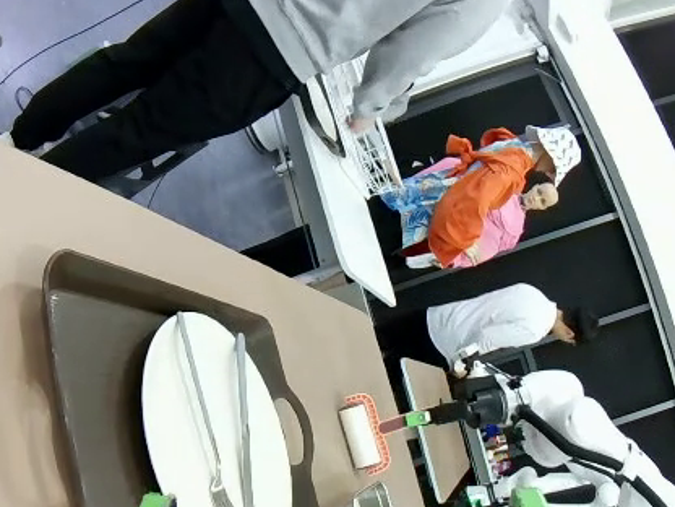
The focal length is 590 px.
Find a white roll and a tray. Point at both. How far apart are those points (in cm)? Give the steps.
White roll: pixel (357, 426), depth ~ 95.8 cm
Tray: pixel (104, 309), depth ~ 45.8 cm
Gap across the image ~ 27.9 cm
Depth gap = 95.8 - 45.8 = 50.0 cm
Straight-line distance = sqrt(gap across the image**2 + depth gap**2) = sqrt(27.9**2 + 50.0**2) = 57.3 cm
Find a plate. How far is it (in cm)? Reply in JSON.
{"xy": [172, 426], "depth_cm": 47.6}
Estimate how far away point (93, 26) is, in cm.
205.0
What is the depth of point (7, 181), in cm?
38.5
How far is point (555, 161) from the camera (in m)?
2.130
